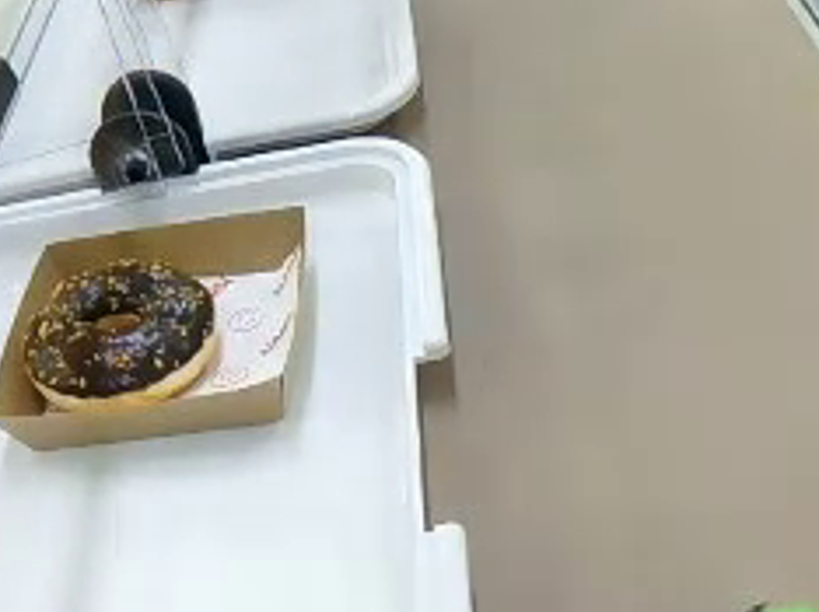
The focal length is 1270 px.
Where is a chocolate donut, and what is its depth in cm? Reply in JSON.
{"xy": [124, 333], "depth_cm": 58.8}
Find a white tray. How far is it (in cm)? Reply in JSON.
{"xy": [232, 610], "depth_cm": 48.3}
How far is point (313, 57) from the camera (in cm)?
80.1
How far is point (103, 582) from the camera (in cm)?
50.8
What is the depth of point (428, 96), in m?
0.752
